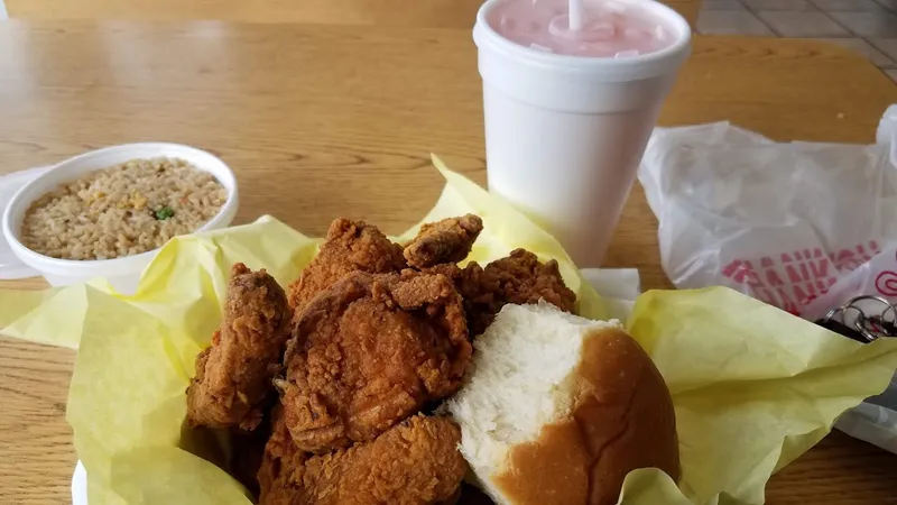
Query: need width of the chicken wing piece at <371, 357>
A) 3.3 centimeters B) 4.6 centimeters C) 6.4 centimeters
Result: C)
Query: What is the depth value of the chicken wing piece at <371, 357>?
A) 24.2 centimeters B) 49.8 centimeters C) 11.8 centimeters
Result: B)
